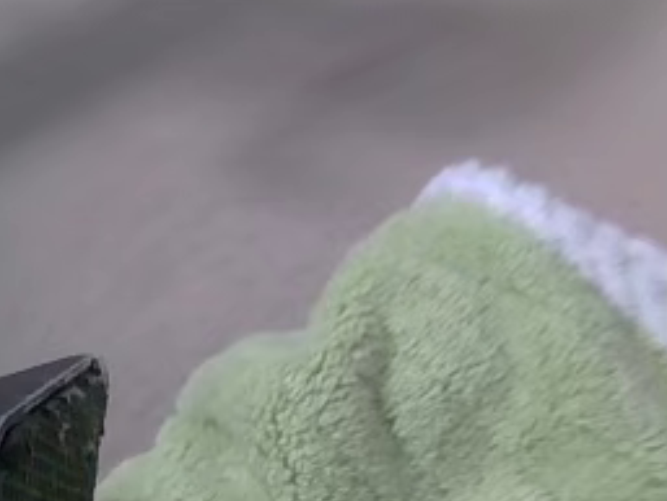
Q: Please tell me the depth of the spot at 250,434 as seen from the camera.
A: 16.8cm
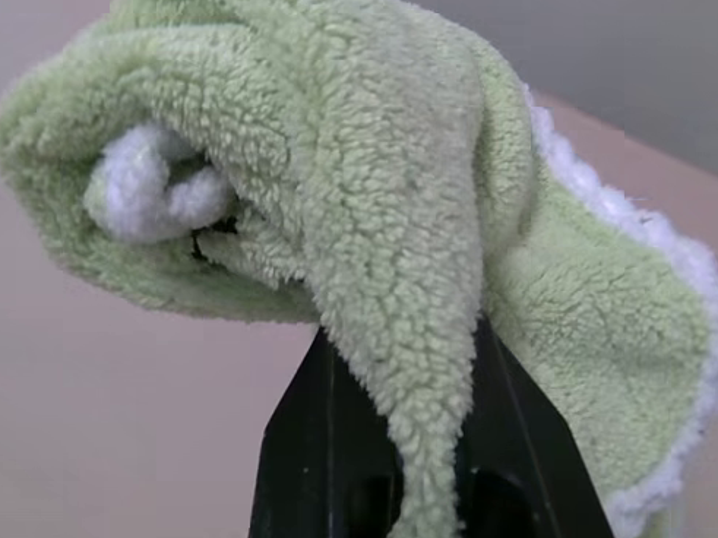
Q: Please tell me the depth of the towel at 359,198 as seen from the camera.
A: 6.3cm
